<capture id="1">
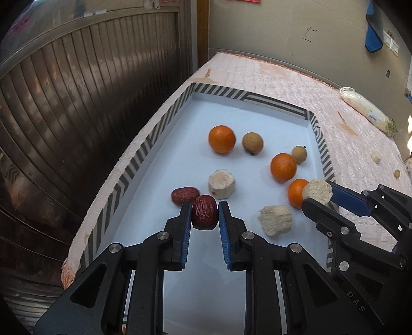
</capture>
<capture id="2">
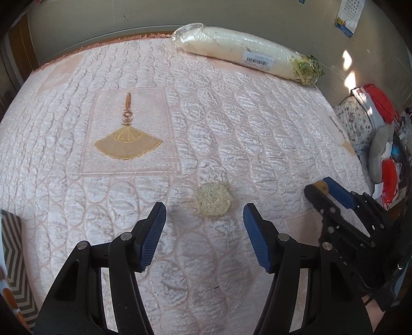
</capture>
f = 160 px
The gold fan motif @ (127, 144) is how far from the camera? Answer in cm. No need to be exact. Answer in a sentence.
Measured from the camera, the gold fan motif @ (127, 144) is 15 centimetres away.
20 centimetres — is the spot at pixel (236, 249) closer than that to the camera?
yes
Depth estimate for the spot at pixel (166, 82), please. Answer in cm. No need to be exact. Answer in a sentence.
From the lens, the spot at pixel (166, 82) is about 20 centimetres away.
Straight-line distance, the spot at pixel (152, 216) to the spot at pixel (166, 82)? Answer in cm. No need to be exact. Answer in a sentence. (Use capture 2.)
The distance separating the spot at pixel (152, 216) and the spot at pixel (166, 82) is roughly 19 centimetres.
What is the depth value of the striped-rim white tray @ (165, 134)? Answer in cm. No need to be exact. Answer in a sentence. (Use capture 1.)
The camera sees the striped-rim white tray @ (165, 134) at a depth of 20 centimetres.
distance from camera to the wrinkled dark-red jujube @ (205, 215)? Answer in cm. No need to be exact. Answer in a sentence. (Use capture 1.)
The wrinkled dark-red jujube @ (205, 215) has a depth from the camera of 11 centimetres.
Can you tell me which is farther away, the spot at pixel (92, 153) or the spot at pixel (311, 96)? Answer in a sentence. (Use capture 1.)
Checking the spot at pixel (92, 153) against the spot at pixel (311, 96), the farther from the camera turns out to be the spot at pixel (311, 96).
